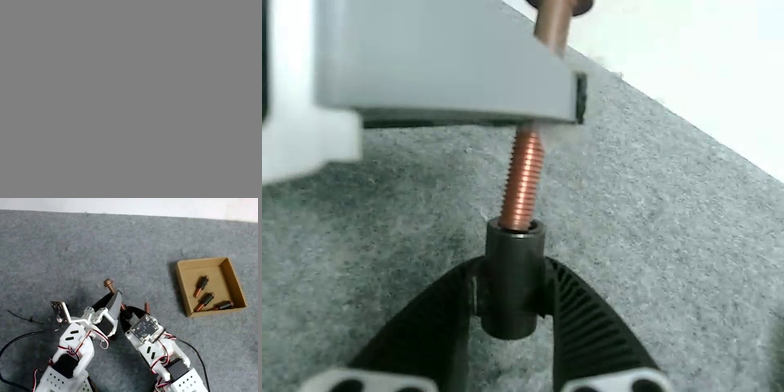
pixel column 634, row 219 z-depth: 29.2 centimeters
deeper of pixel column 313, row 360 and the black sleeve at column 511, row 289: Pixel column 313, row 360
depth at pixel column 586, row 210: 28.3 centimeters
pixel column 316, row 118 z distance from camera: 4.7 centimeters
